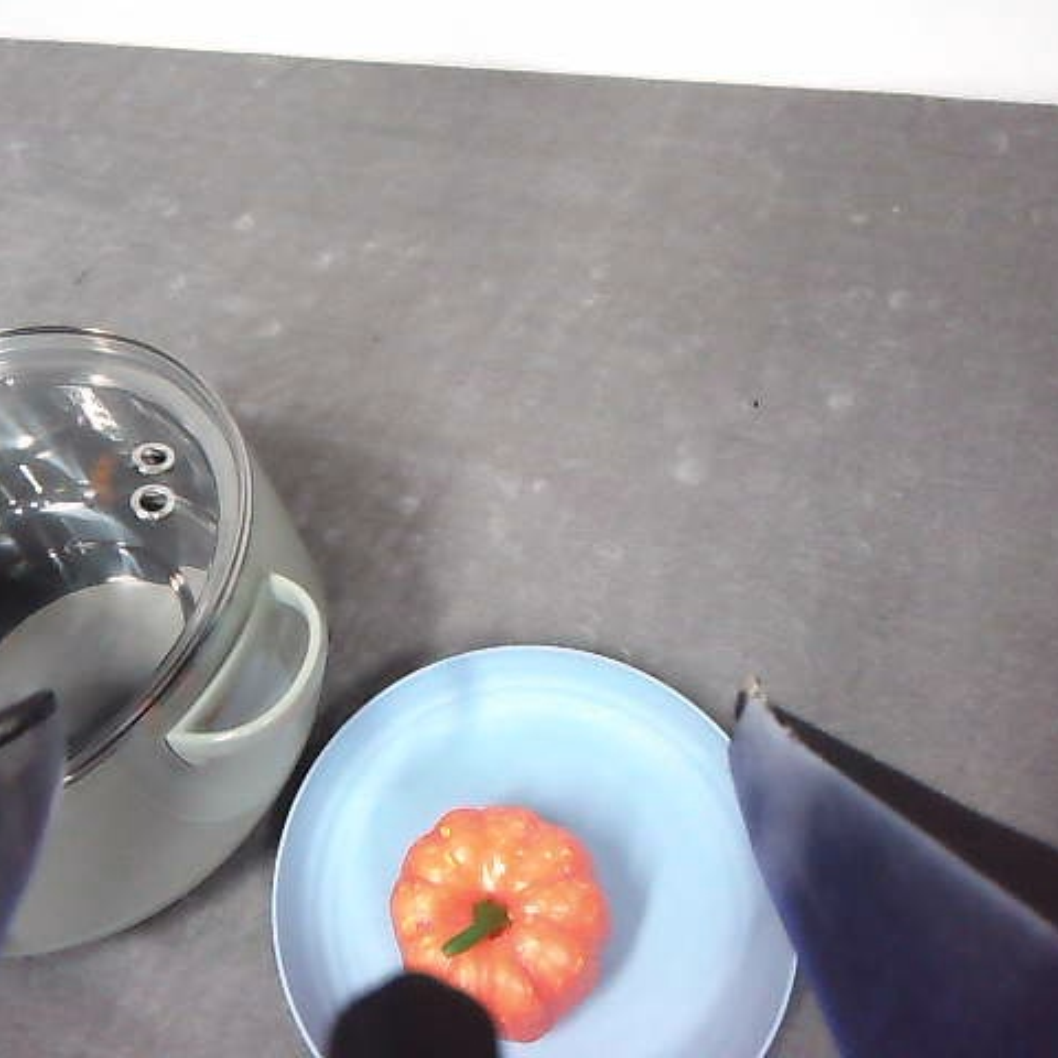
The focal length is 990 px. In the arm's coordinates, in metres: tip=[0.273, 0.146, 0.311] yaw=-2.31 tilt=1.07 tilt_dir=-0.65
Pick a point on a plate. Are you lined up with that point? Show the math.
Plate: at (624, 772)
Where the gripper would land if lowered vertically: below the image
Gap right in the image: about 0.058 m
Gap up in the image: about 0.125 m
Image right, in the arm's axes = (cos(yaw), sin(yaw)) = (cos(-2.31), sin(-2.31)) = (-0.674, -0.739)
Image up, in the arm's axes = (-sin(yaw), cos(yaw)) = (0.739, -0.674)
Move = gap right * image right + gap up * image up = 0.058 * (-0.674, -0.739) + 0.125 * (0.739, -0.674) = (0.053, -0.127) m
Target = tip + move = (0.273, 0.146) + (0.053, -0.127) = (0.326, 0.019) m
Length of the move = sqrt(0.053^2 + (-0.127)^2) = 0.138 m
Lined up (within 0.02 m)? 0.138 >= 0.02, so no
